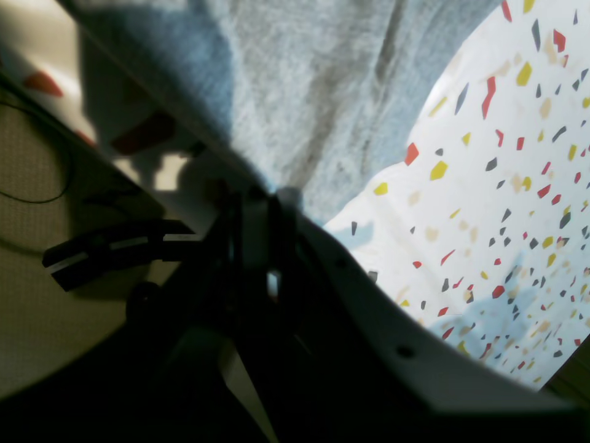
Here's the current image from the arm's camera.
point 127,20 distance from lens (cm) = 8.8
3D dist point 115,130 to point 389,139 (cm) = 10.8
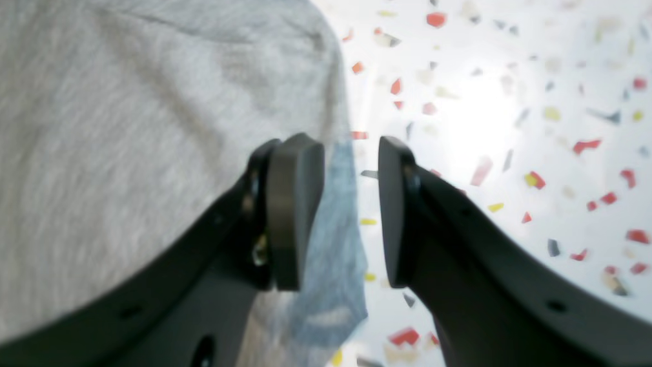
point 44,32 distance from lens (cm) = 21.1
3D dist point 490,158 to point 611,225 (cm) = 8.7
